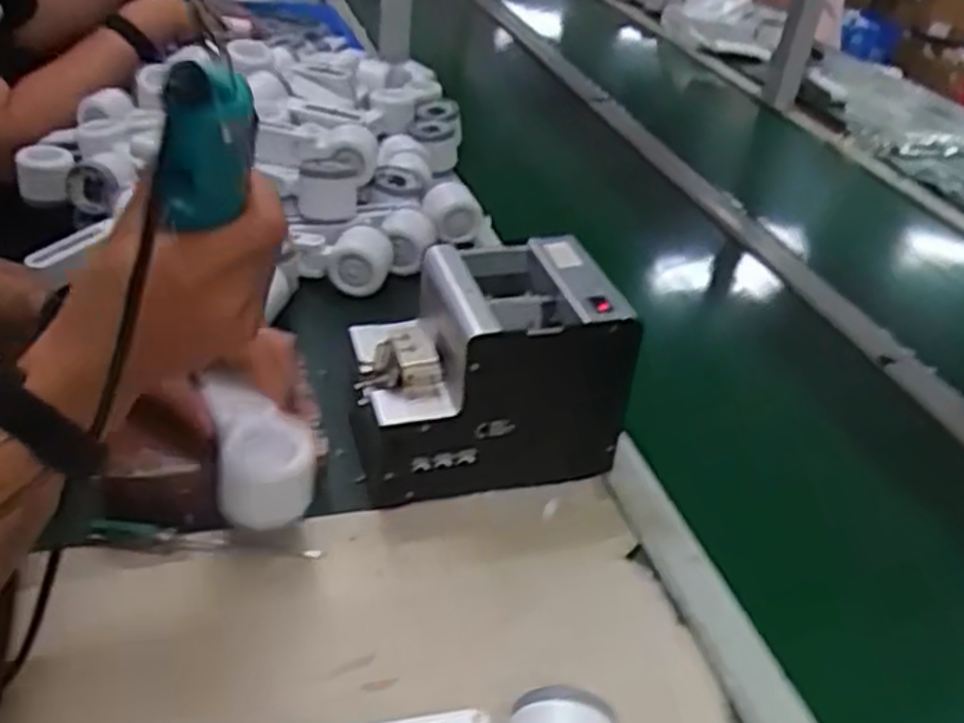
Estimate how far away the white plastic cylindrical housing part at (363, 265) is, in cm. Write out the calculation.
Endpoints: (359, 225), (359, 297)
Physical size ≈ 7.2 cm
Size in pixels = 297 - 225 = 72 px
Focal length ≈ 880 px
Distance from the camera = focal length × physical size / size in pixels = 880 × 7.2 / 72 = 88.0 cm
